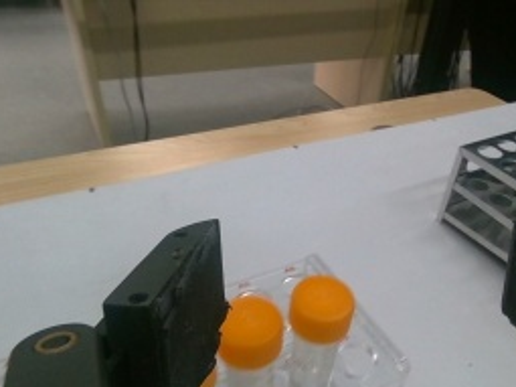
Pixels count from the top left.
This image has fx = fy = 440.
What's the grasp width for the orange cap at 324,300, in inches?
About 0.8 in.

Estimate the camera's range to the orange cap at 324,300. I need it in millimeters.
About 137 mm.

